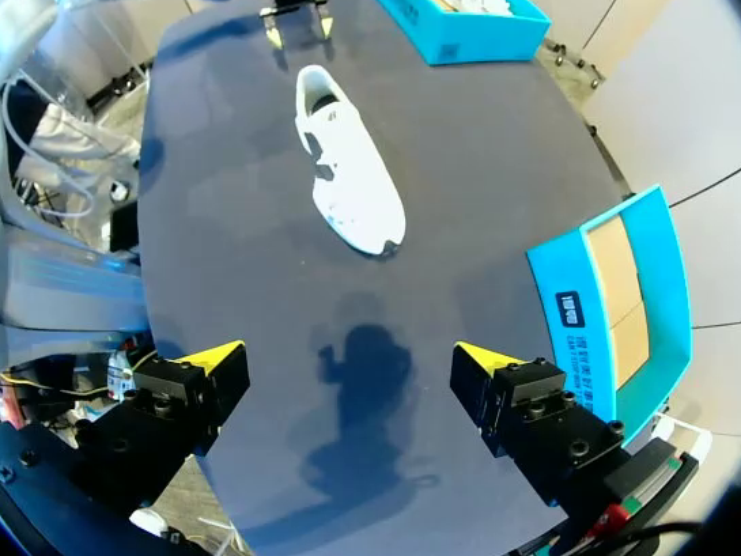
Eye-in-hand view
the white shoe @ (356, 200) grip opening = 9.1 cm.
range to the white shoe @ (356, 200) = 36.1 cm.
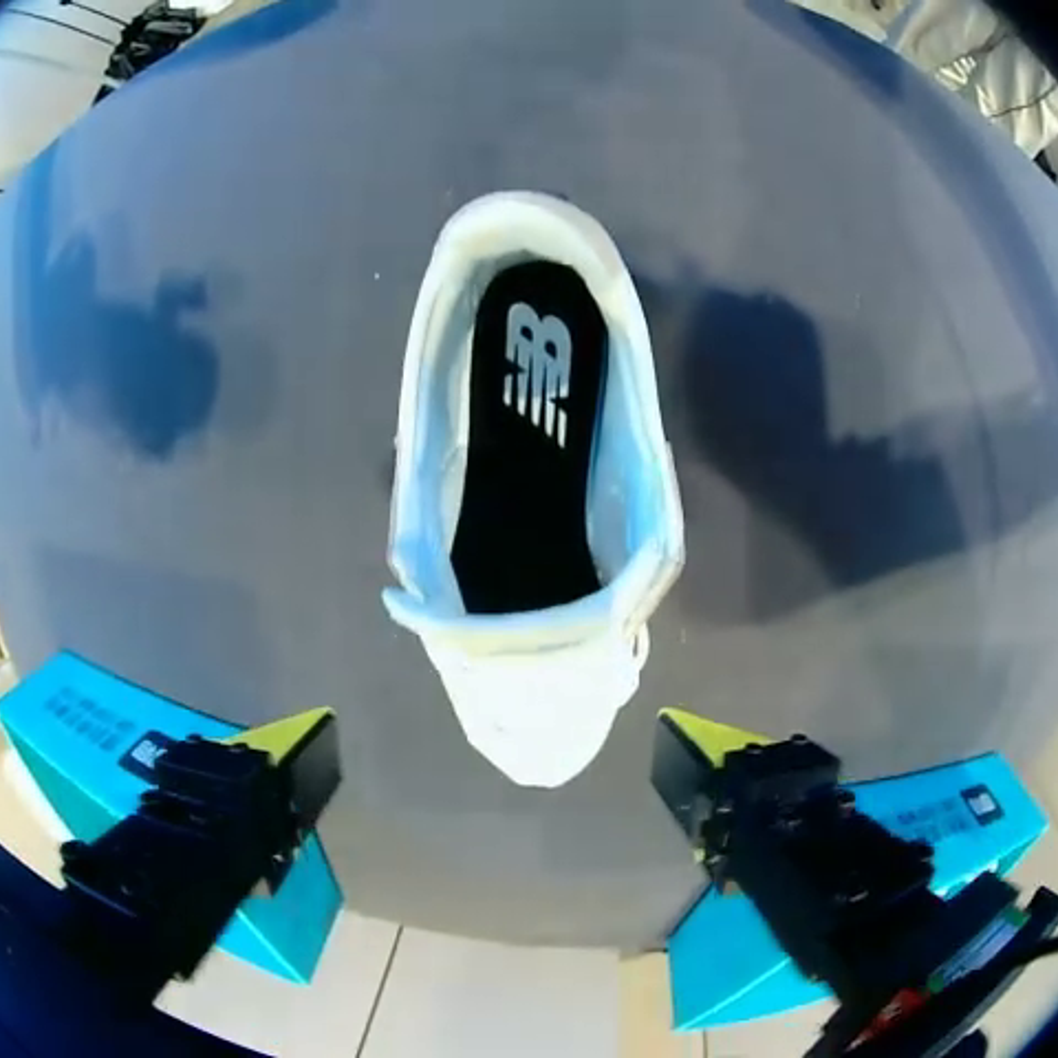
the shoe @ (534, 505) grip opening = 9.8 cm.
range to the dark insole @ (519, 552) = 21.9 cm.
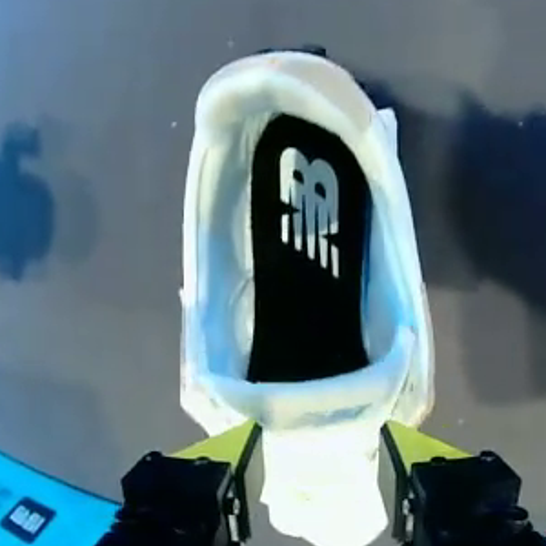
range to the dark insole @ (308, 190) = 17.4 cm.
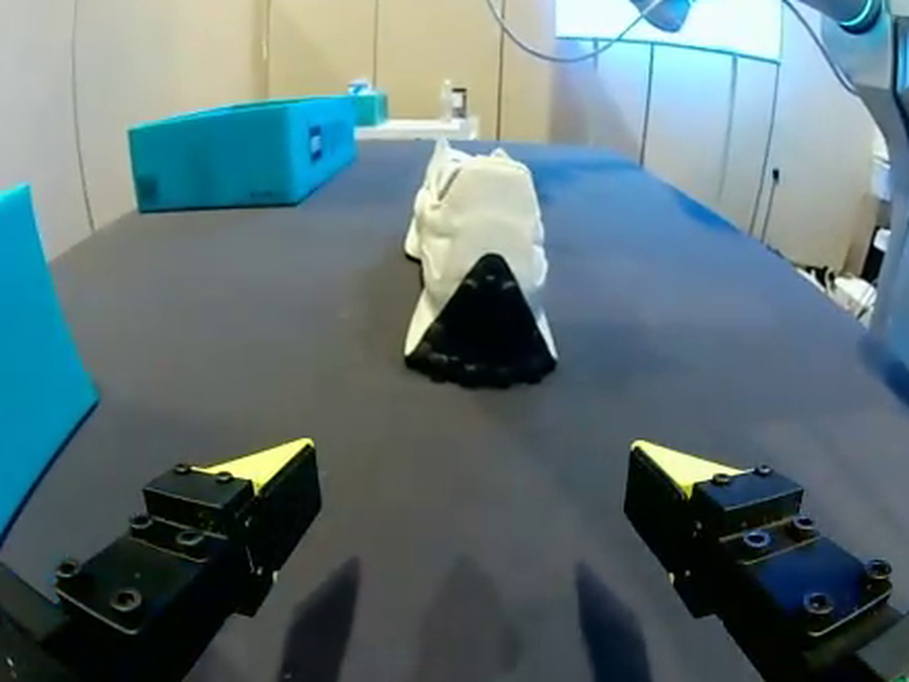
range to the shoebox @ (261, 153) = 52.5 cm.
